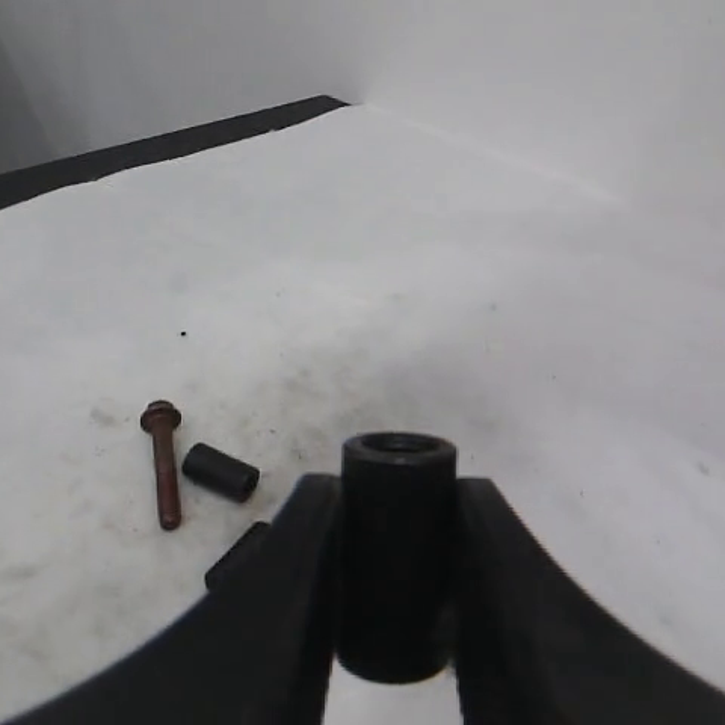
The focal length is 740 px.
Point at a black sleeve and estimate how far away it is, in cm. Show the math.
Position in the image: (399, 559)
Edge pixels: (394, 683), (401, 433)
Apparent size = √((401 − 394)² + (683 − 433)²) = 250 px
Actual size ≈ 3.6 cm
Depth = focal length × actual size ÷ apparent size = 740 × 3.6 ÷ 250 = 10.7 cm
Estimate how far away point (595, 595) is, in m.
0.34
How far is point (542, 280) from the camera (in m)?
0.59
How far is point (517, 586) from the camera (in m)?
0.08
